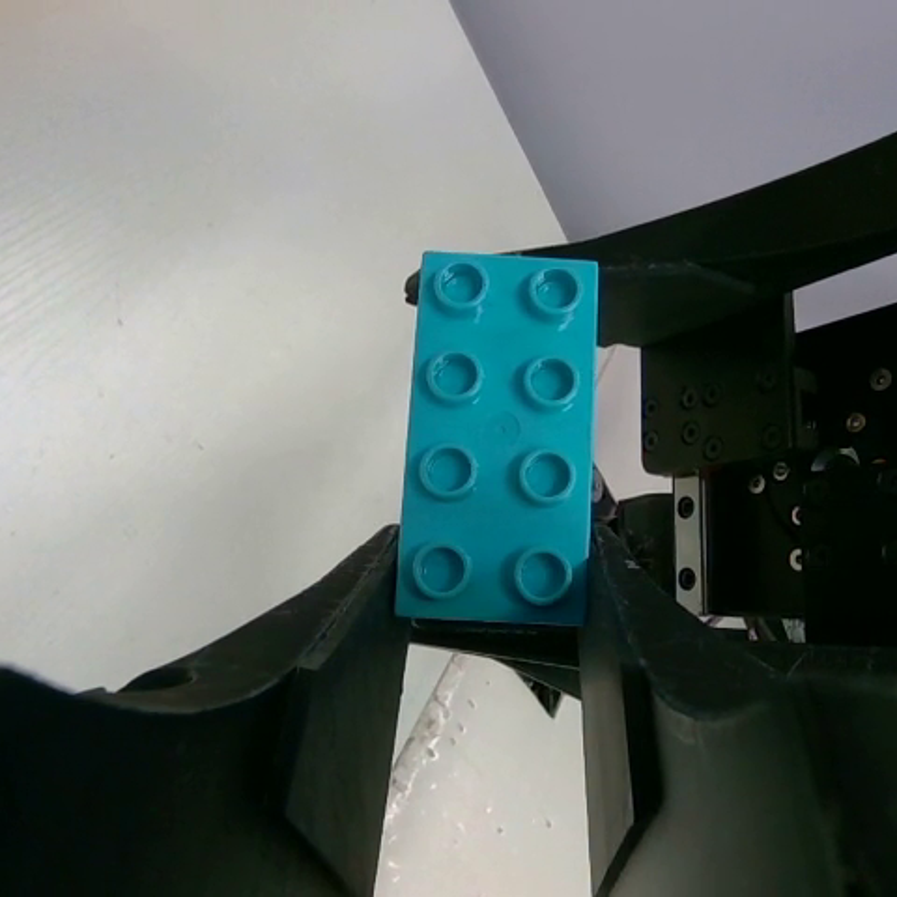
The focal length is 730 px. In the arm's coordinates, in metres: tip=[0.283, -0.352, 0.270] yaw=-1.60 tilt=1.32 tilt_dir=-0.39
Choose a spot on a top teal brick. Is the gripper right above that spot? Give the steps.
Top teal brick: pixel (499, 434)
Spot straight below the gripper: (9, 590)
Gap right in the image ≈ -0.019 m (measured parallel to the ground, though from here the point appears right of the landing spot)
Gap up in the image ≈ 0.014 m
Image right, in the arm's axes = (cos(yaw), sin(yaw)) = (cos(-1.60), sin(-1.60)) = (-0.029, -1.000)
Image up, in the arm's axes = (-sin(yaw), cos(yaw)) = (1.000, -0.029)
Move = gap right × image right + gap up × image up = -0.019 × (-0.029, -1.000) + 0.014 × (1.000, -0.029) = (0.015, 0.019) m
Goal = tip + move = (0.283, -0.352) + (0.015, 0.019) = (0.298, -0.333) m
Distance to move = √(0.015² + 0.019²) = 0.024 m
Lined up (within 0.02 m)? 0.024 ≥ 0.02, so no
